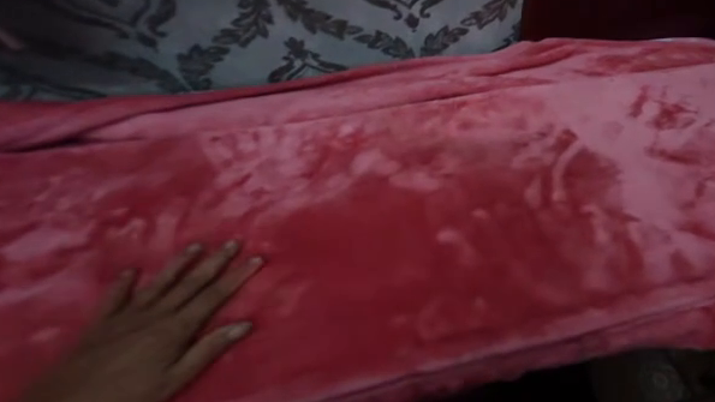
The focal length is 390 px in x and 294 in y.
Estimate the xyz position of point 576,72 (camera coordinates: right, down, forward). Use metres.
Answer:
(0.312, -0.248, 0.485)

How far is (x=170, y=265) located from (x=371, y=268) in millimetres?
175

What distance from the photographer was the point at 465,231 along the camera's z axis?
0.357 metres

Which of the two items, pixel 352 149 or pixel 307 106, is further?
pixel 307 106

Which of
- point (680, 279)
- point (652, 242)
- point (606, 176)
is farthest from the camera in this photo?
point (606, 176)

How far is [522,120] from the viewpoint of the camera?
0.429 metres

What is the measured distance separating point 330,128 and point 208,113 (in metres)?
0.164

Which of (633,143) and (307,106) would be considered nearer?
(633,143)

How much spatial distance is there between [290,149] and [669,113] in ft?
1.547

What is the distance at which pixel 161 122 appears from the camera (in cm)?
56.7

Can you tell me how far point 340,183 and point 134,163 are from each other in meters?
0.235

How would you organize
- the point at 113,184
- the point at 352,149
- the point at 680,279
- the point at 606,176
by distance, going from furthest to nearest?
the point at 113,184 → the point at 352,149 → the point at 606,176 → the point at 680,279

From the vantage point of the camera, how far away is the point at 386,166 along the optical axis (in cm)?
42.5

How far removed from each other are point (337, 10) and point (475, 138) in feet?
1.075

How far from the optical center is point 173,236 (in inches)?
17.47

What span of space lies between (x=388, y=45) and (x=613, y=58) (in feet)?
1.179

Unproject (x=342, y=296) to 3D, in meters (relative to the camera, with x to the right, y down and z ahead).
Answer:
(-0.008, 0.100, 0.352)

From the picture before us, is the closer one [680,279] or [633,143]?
[680,279]

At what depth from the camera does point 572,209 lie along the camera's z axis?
13.60 inches

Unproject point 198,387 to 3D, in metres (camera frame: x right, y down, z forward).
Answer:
(-0.098, 0.164, 0.341)

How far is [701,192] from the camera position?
1.047ft

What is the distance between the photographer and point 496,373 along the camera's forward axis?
30.5 centimetres

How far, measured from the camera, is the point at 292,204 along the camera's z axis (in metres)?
0.427
